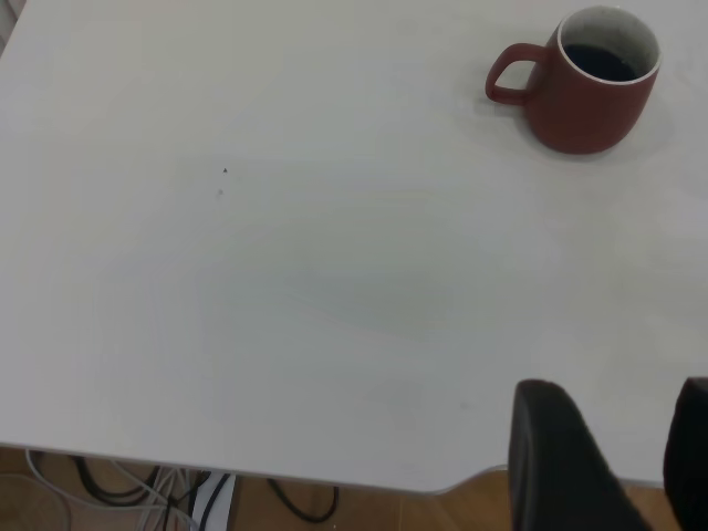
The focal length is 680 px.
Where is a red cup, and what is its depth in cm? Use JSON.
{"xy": [579, 111], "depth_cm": 51.5}
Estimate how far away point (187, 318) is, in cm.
48.7
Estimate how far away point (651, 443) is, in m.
0.46
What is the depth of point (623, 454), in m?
0.45
